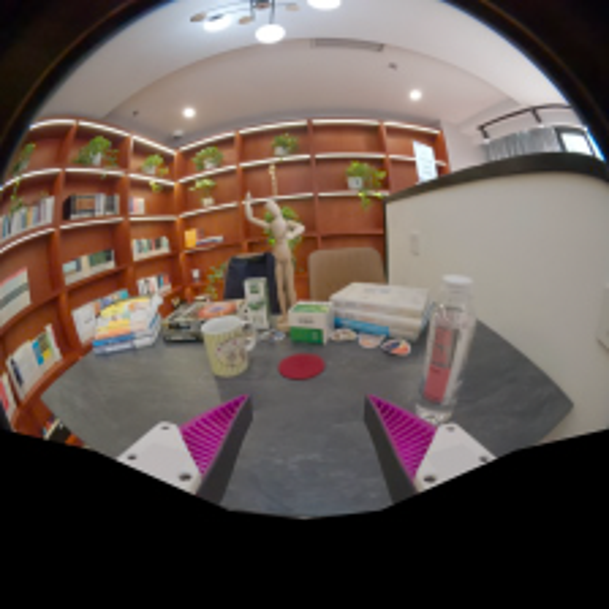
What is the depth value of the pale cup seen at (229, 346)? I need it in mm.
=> Relative to the camera, the pale cup seen at (229, 346) sits at a depth of 404 millimetres.
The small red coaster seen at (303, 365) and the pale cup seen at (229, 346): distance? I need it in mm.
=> The distance separating the small red coaster seen at (303, 365) and the pale cup seen at (229, 346) is roughly 142 millimetres.
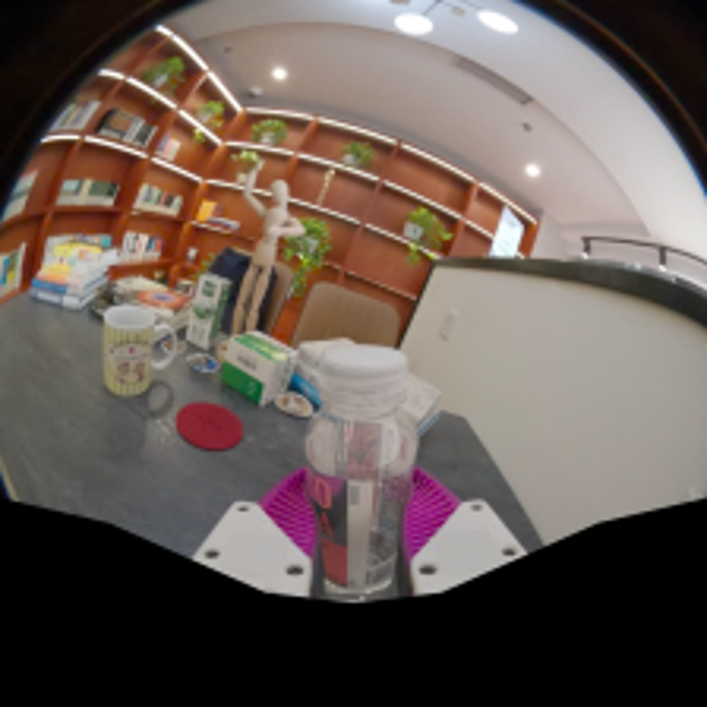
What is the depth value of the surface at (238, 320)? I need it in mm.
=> Relative to the camera, the surface at (238, 320) sits at a depth of 454 millimetres.
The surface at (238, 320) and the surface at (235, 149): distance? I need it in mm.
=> The distance separating the surface at (238, 320) and the surface at (235, 149) is roughly 2664 millimetres.
